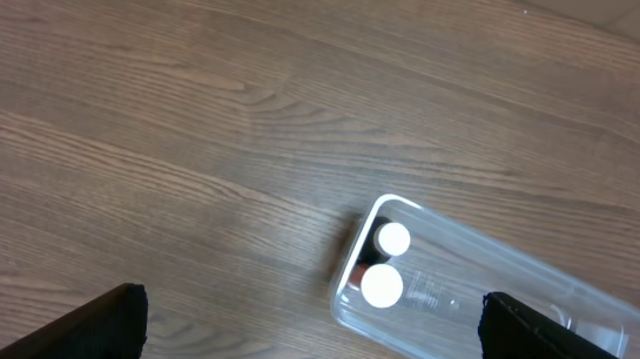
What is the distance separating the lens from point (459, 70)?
0.52 m

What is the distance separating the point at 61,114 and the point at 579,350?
514 mm

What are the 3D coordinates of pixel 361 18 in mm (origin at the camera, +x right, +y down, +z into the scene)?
(55, -218, 511)

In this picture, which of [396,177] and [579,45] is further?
[579,45]

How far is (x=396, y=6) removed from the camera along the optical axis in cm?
52.2

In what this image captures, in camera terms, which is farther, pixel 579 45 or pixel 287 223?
pixel 579 45

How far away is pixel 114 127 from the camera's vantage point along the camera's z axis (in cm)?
43.9

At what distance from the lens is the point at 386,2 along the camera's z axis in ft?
1.71

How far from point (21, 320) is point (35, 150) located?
0.602 feet

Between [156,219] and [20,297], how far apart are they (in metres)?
0.16

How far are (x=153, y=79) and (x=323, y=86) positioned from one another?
209mm

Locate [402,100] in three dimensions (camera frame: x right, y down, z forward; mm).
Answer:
(107, -104, 499)

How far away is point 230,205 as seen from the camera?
0.44 meters

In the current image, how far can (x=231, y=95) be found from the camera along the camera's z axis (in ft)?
1.53

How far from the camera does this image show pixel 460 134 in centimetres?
50.3

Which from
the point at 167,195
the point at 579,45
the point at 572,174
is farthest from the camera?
the point at 579,45

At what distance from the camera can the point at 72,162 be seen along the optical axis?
16.75 inches

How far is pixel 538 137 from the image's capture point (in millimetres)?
520

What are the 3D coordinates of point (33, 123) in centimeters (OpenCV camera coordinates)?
(-32.9, -6.4, 42.6)

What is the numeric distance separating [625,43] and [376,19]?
384 mm

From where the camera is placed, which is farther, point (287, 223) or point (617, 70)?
point (617, 70)

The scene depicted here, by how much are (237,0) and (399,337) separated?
46.5cm

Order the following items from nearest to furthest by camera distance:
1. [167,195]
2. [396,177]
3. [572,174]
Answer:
[167,195] < [396,177] < [572,174]
